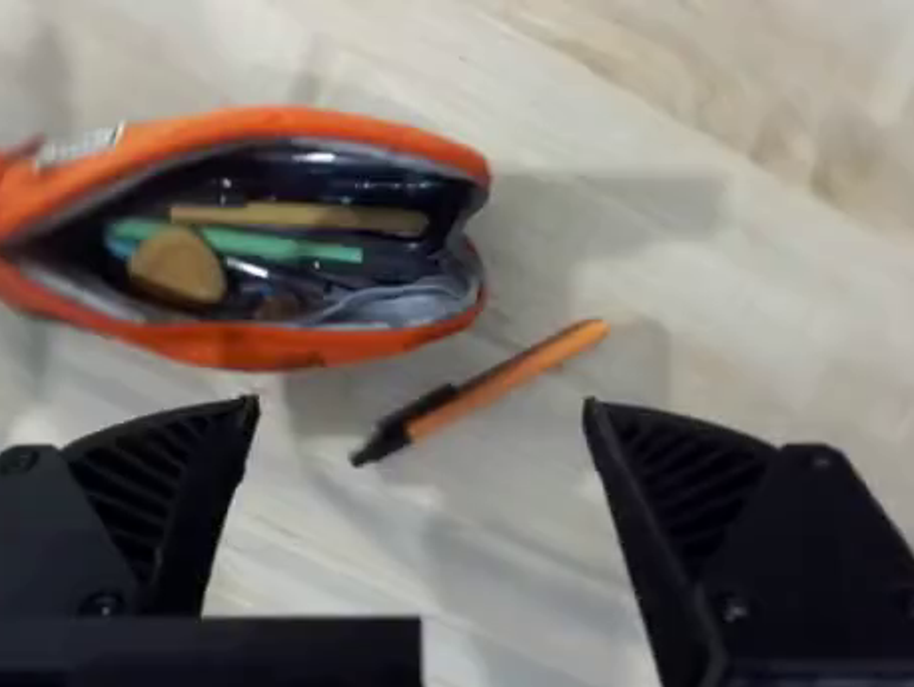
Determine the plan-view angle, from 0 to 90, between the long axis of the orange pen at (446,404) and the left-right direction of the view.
Roughly 28 deg.
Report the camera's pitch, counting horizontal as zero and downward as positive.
Roughly 78 deg.
